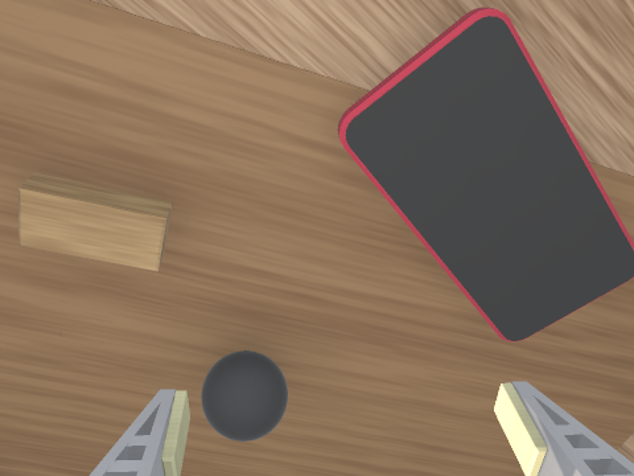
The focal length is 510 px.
I want to know how far point column 628, row 35 is from the camera.
Answer: 186 mm.
What's the range from the camera to the phone near column 492, row 177?
Answer: 200 mm.
How far from the camera would you say the block near column 93, row 222 is?
Answer: 185 mm.
